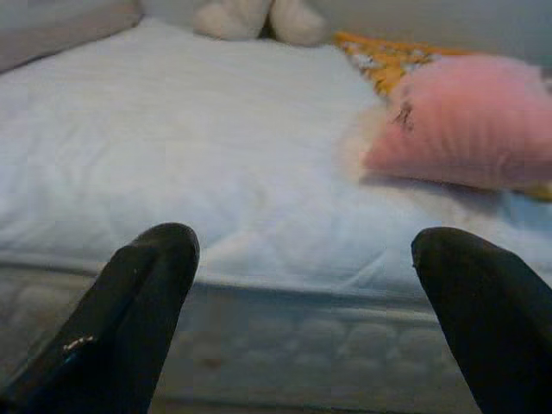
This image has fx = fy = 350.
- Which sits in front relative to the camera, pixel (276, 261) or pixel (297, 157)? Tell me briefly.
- Checking pixel (276, 261) against pixel (297, 157), the one with less depth is pixel (276, 261).
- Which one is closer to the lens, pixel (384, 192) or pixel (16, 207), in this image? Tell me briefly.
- Of pixel (384, 192) and pixel (16, 207), the lower depth value goes to pixel (16, 207).
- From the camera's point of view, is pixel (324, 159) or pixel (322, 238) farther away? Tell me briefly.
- Of pixel (322, 238) and pixel (324, 159), the camera is farther from pixel (324, 159).
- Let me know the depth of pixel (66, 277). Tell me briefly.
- Looking through the camera, pixel (66, 277) is about 36.3 centimeters away.
